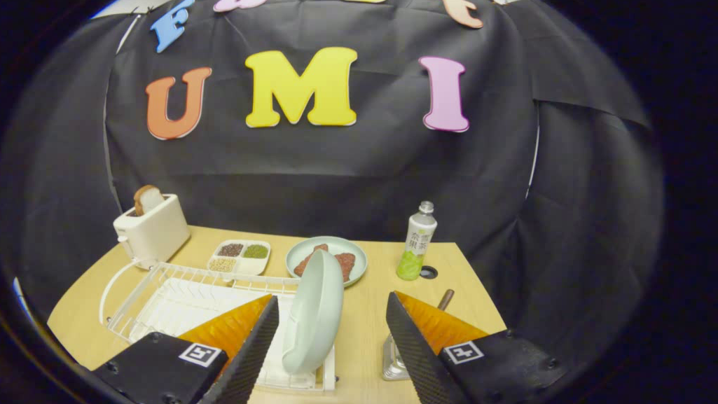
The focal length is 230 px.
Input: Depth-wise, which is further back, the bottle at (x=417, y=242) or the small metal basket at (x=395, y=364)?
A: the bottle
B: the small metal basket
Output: A
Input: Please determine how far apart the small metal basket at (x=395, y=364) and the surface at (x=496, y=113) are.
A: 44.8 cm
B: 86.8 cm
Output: B
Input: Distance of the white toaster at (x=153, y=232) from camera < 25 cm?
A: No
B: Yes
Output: A
